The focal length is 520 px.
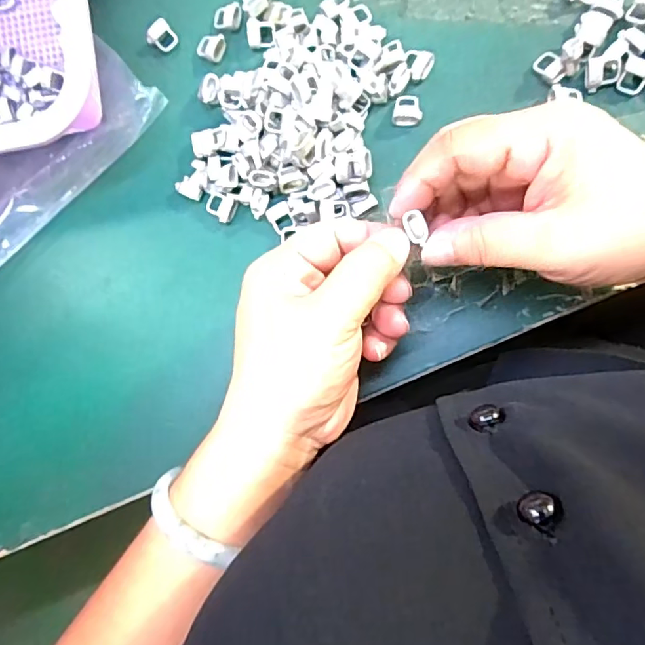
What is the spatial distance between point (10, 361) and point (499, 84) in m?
0.33

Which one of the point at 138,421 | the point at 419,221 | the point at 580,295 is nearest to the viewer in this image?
the point at 419,221

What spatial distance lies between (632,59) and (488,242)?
147 mm

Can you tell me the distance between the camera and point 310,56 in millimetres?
292

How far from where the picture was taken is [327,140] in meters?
0.29

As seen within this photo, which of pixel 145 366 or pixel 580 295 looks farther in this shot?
pixel 145 366

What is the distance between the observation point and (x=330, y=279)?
0.719 ft

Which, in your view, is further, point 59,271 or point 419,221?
point 59,271

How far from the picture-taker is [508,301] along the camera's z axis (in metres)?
0.28

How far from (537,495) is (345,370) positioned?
0.09 metres

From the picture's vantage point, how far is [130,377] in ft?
1.02

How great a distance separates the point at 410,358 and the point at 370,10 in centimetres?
20.1

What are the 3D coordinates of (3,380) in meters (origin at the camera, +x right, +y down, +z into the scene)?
(-0.199, 0.036, 0.324)

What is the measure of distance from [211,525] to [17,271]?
0.21 meters

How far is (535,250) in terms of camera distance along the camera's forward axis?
20.4 cm

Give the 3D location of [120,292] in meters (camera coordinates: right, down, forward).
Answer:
(-0.122, -0.018, 0.315)

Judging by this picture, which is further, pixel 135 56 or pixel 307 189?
pixel 135 56

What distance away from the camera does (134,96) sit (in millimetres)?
319

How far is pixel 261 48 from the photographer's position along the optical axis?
0.31 meters

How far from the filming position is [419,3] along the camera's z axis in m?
0.30

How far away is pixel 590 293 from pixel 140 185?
0.867ft

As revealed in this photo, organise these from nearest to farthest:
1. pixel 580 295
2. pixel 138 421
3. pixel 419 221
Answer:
pixel 419 221 → pixel 580 295 → pixel 138 421

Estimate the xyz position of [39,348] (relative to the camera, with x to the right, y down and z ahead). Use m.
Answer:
(-0.175, 0.016, 0.322)
